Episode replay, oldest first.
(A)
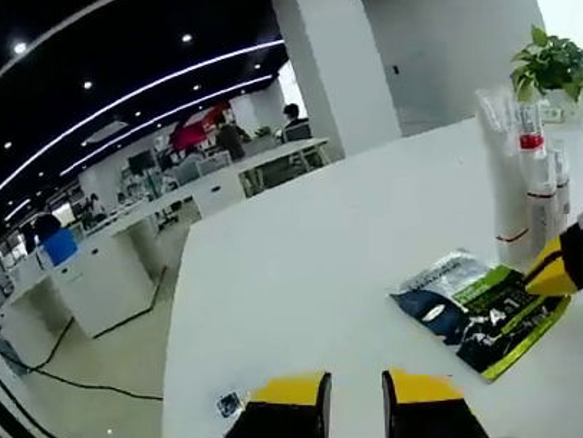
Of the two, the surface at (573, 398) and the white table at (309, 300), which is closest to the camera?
surface at (573, 398)
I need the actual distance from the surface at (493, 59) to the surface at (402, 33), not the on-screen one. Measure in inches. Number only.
48.1
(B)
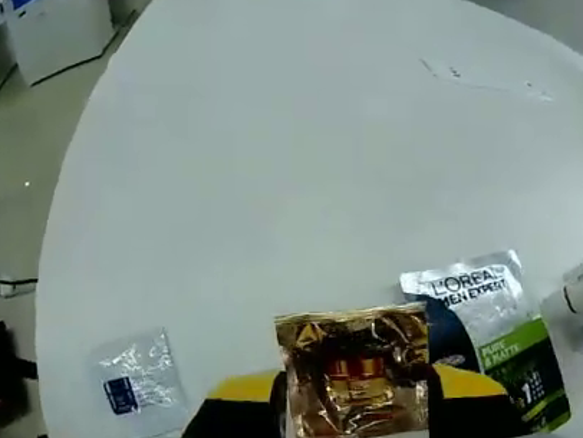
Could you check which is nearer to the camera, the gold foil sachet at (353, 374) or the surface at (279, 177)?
gold foil sachet at (353, 374)
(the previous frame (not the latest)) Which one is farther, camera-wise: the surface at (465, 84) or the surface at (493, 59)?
surface at (465, 84)
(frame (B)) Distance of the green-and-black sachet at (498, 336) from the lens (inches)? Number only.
6.4
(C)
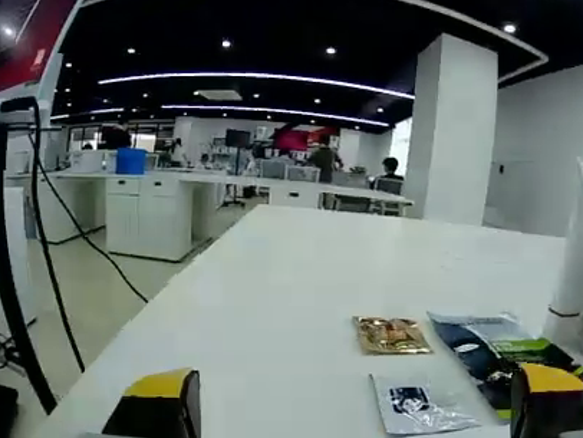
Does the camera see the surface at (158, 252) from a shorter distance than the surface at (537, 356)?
no
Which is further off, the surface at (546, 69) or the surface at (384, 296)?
surface at (546, 69)
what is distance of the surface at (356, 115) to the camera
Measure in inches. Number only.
189.2
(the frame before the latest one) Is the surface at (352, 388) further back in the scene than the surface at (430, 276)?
no
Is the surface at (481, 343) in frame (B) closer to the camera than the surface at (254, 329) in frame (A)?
yes
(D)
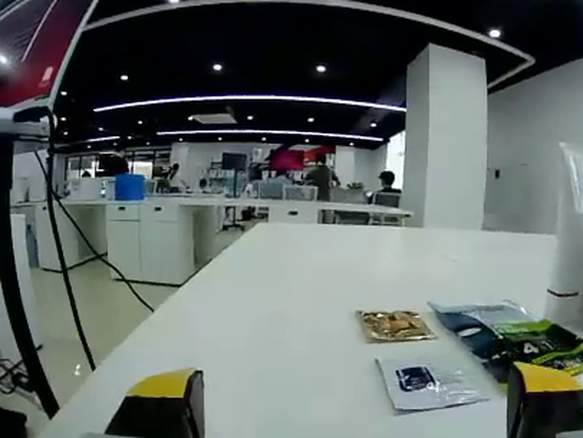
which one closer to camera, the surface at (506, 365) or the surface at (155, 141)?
surface at (506, 365)
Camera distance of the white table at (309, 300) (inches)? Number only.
12.6
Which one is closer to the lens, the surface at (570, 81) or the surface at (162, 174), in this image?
surface at (570, 81)
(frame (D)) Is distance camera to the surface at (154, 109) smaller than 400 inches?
yes
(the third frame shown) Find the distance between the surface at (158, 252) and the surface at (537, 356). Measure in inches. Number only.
104.0
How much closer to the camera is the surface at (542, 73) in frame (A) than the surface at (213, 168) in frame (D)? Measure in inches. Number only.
175.9
